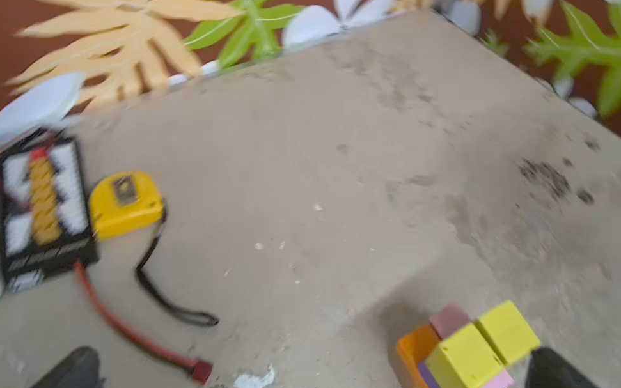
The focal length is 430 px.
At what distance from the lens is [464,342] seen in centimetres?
28.2

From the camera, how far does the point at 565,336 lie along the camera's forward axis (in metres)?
0.391

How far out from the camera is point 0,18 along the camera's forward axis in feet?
1.293

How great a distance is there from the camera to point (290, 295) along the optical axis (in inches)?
15.11

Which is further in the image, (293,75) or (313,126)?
(293,75)

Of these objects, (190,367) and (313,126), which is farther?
(313,126)

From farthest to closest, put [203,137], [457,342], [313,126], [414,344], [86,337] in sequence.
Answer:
[313,126], [203,137], [86,337], [414,344], [457,342]

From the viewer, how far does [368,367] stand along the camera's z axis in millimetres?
358

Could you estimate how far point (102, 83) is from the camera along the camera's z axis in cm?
50.2

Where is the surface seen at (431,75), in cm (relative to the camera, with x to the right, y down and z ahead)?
(17.4, -16.2, 60.3)

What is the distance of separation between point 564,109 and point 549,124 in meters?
0.050

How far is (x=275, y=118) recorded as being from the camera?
1.678ft

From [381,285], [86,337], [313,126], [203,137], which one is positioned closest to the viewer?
[86,337]

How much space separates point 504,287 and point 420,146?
6.76 inches

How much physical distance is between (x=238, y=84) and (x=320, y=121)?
4.69 inches

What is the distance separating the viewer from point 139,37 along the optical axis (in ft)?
1.599

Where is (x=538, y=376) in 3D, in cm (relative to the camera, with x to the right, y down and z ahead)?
(4.7, 3.4, 9.5)

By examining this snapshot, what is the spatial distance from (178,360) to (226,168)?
0.607ft

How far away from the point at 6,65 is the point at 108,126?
0.362ft

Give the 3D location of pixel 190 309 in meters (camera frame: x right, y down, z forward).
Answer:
(-0.097, 0.085, 0.367)

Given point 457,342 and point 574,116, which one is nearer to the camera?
point 457,342

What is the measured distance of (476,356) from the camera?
0.278m

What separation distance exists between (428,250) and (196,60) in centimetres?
36.5
